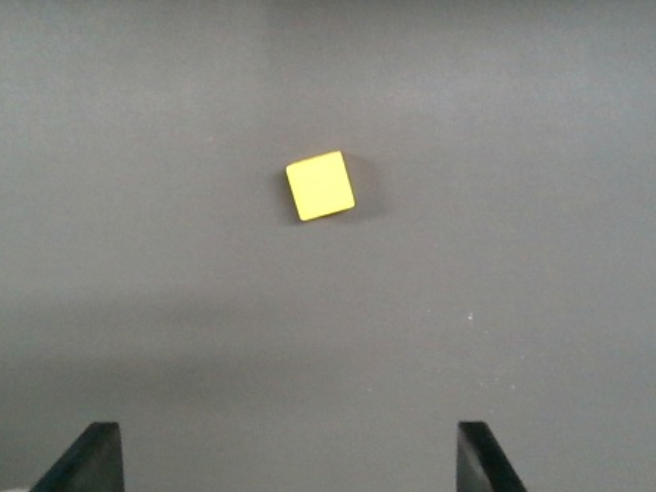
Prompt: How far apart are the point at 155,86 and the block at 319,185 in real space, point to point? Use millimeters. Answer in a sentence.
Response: Between the point at 155,86 and the block at 319,185, the distance is 188 mm.

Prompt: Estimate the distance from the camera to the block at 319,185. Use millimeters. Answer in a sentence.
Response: The distance between the lens and the block at 319,185 is 504 mm.

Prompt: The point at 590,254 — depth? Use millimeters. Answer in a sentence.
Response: The distance from the camera to the point at 590,254 is 558 mm.

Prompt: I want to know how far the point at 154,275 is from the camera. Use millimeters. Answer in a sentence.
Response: Looking through the camera, the point at 154,275 is about 572 mm away.

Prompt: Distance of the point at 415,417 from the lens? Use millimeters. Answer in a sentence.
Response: Seen from the camera, the point at 415,417 lies at a depth of 593 mm.

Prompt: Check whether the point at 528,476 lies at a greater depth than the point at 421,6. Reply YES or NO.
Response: YES.

